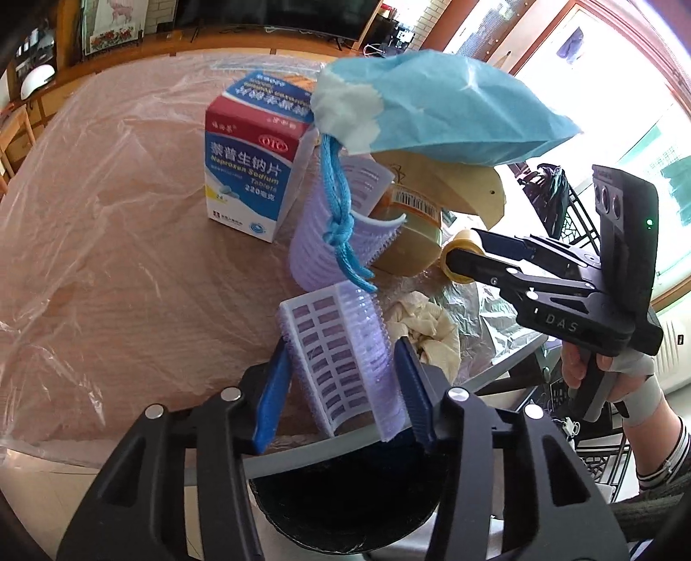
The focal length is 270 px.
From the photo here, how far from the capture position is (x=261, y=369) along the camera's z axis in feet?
0.29

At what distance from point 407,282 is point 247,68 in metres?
0.31

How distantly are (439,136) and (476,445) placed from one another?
100 millimetres

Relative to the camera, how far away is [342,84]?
7.8cm

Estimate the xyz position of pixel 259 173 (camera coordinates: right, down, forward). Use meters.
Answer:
(-0.034, -0.045, 0.100)

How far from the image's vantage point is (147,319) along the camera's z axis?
101 millimetres

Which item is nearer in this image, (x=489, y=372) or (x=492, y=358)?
(x=489, y=372)

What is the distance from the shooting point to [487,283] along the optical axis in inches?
5.84

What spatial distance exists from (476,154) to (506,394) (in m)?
1.39

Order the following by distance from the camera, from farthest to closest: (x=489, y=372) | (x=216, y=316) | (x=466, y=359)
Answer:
(x=466, y=359), (x=489, y=372), (x=216, y=316)

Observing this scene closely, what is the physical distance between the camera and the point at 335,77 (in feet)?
0.26

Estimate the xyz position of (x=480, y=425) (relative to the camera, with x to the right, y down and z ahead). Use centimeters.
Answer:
(3.8, 3.9, 5.8)

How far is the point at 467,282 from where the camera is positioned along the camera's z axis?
171 mm

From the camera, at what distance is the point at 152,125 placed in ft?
0.48

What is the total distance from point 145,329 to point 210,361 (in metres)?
0.04

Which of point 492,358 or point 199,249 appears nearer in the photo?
point 199,249

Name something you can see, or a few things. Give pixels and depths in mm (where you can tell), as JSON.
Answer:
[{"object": "medicine box", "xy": [251, 173], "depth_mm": 100}, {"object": "amber jar", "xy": [410, 233], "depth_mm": 137}, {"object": "purple plastic hair roller", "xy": [341, 367], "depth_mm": 91}, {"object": "black bin", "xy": [346, 496]}]

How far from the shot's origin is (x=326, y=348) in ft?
0.29
